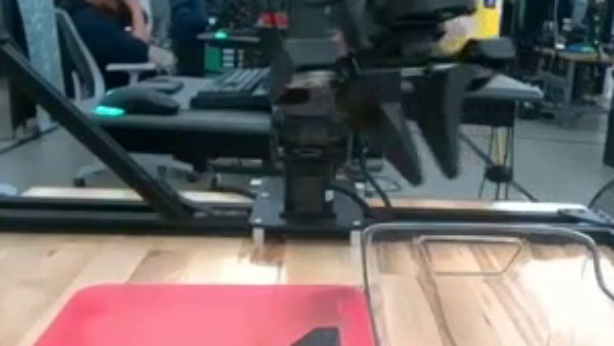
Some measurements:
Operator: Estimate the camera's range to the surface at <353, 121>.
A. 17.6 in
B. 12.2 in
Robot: A.
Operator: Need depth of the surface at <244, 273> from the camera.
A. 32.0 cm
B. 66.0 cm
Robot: B.
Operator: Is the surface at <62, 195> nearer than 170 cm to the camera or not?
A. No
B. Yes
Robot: B.
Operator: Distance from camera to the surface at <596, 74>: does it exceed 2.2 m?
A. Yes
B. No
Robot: A.
